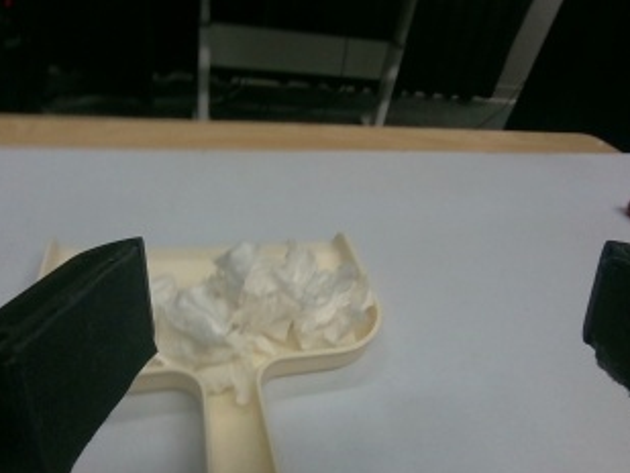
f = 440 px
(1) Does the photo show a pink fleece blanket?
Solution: no
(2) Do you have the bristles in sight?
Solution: no
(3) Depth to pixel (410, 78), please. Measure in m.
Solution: 2.344 meters
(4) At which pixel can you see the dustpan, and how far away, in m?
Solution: (302, 347), 0.235 meters
